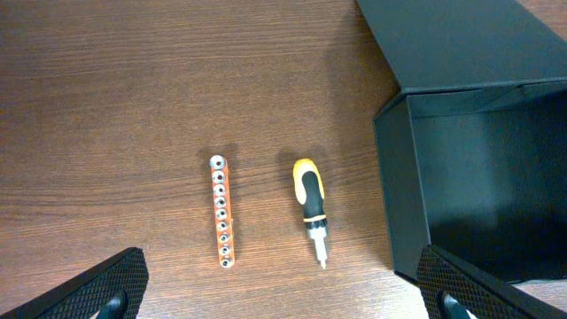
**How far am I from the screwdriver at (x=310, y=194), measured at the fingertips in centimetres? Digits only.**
20.9

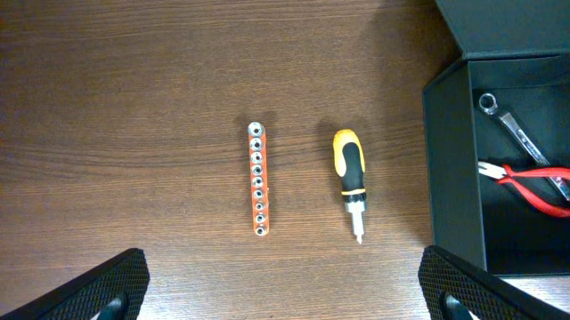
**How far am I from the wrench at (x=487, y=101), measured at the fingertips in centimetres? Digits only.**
32.4

